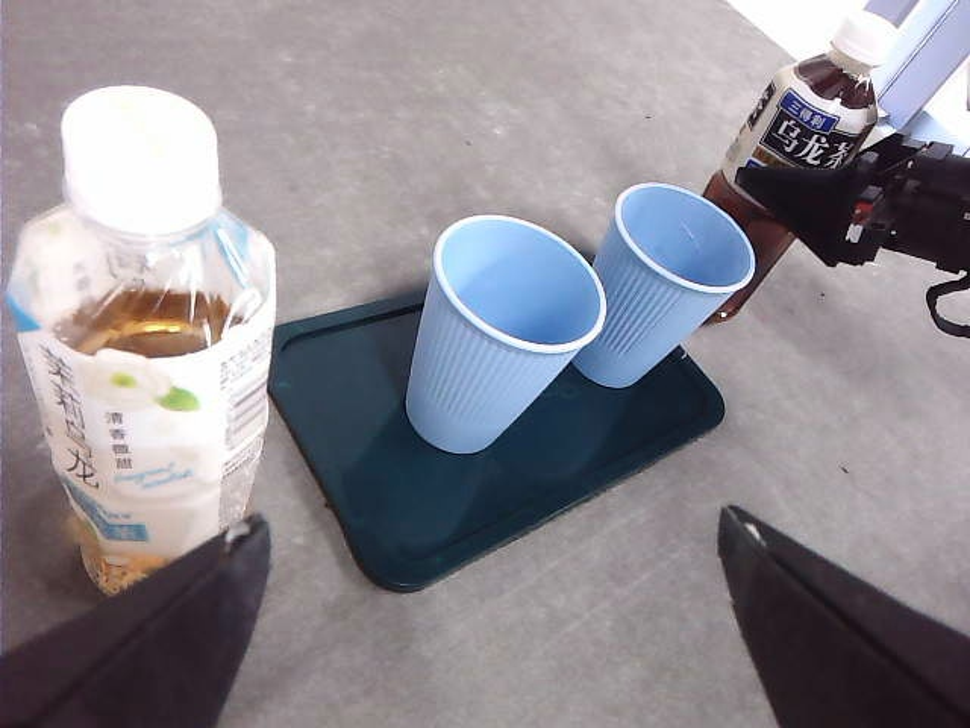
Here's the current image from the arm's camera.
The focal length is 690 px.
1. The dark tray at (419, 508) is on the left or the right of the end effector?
left
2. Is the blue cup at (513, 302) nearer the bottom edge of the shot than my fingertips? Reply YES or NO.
NO
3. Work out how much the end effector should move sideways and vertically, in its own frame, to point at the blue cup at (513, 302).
0.8 cm to the right; 2.5 cm down
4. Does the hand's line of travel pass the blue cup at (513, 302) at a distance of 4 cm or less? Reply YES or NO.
YES
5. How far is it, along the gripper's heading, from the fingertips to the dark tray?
19.5 cm
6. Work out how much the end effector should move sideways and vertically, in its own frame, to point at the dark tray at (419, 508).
4.0 cm to the left; 11.8 cm down
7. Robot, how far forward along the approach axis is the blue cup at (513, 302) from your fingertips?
24.7 cm
